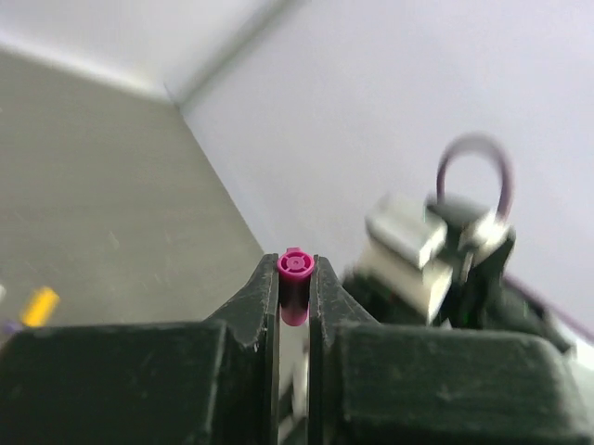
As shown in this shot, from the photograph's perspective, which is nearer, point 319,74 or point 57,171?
point 57,171

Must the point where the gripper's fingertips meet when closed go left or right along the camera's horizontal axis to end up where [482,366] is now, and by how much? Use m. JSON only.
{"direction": "right", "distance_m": 0.019}

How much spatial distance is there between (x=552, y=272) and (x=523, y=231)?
0.08 m

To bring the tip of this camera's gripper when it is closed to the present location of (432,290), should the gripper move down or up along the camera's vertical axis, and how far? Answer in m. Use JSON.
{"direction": "down", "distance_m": 0.024}

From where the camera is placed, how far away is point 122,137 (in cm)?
58.0

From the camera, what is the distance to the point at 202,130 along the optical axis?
826 millimetres

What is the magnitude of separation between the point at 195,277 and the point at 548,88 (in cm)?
64.7

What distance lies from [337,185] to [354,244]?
0.402 ft

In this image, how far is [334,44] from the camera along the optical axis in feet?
2.33

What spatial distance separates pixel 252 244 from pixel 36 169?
1.279ft

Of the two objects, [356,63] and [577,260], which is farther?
[356,63]

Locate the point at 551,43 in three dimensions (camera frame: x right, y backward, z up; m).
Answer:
(0.417, -0.590, 0.297)

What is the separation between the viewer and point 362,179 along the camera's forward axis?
71.8 cm

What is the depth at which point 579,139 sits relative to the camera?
590mm

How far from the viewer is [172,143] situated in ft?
2.28

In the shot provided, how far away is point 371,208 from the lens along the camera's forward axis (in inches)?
28.22

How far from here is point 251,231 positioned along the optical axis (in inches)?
29.82

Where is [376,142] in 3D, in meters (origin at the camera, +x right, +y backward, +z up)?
(0.153, -0.702, 0.158)

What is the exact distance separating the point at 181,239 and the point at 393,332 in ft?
1.82

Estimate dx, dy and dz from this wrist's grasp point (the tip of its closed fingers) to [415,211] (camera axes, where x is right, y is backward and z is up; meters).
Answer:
(0.069, -0.055, 0.024)

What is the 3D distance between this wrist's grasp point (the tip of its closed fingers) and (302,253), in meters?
0.03

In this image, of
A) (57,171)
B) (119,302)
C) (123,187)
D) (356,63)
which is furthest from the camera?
(356,63)

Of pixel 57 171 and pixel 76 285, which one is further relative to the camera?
pixel 57 171

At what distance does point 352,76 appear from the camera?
27.80 inches

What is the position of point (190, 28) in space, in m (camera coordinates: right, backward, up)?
(-0.199, -0.673, 0.366)

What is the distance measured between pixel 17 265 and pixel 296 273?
34.7 cm

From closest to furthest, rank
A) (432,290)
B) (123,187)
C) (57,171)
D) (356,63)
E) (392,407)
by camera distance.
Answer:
(392,407) → (432,290) → (57,171) → (123,187) → (356,63)
